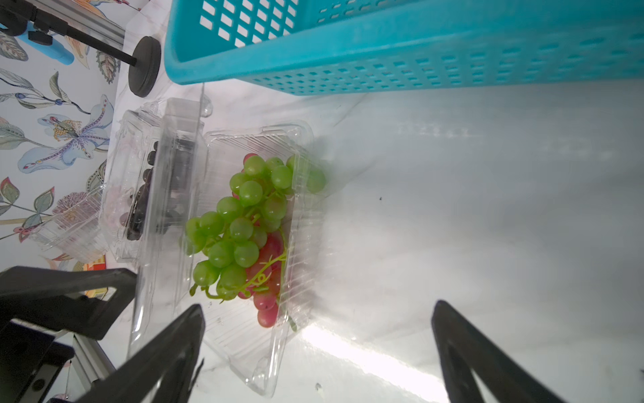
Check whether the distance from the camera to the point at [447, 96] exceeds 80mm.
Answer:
yes
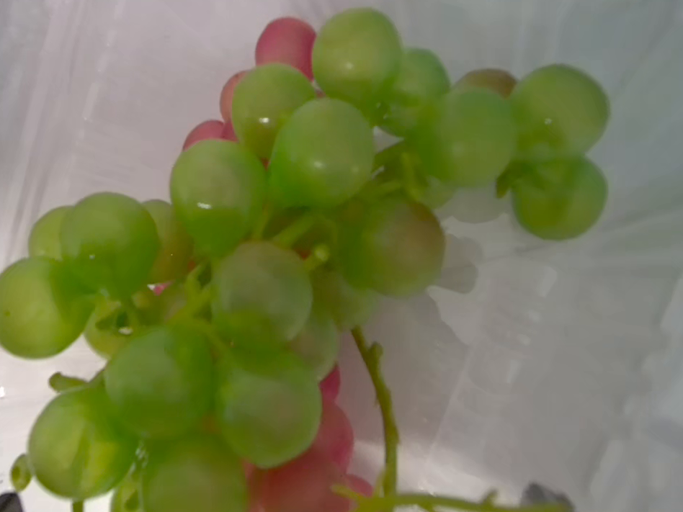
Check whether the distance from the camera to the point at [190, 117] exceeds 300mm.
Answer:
no
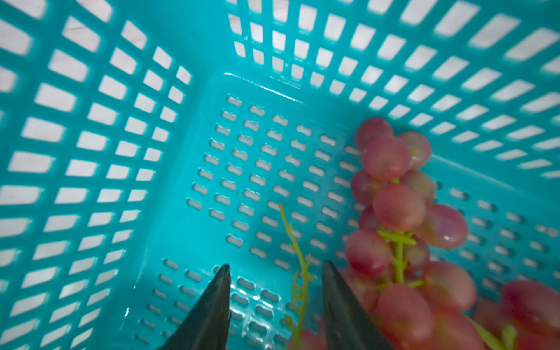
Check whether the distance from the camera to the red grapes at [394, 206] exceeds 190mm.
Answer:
no
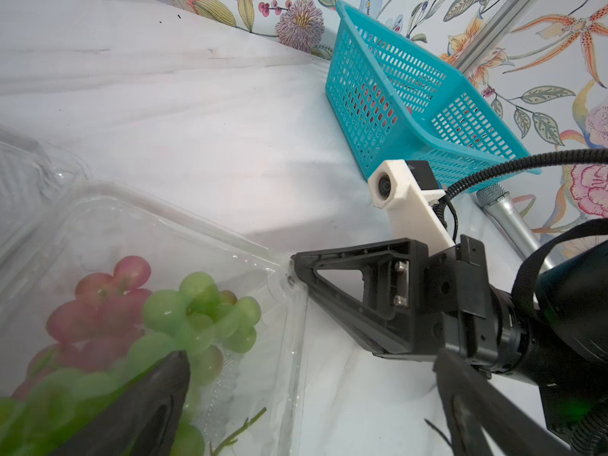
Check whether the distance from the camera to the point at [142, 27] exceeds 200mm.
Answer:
yes
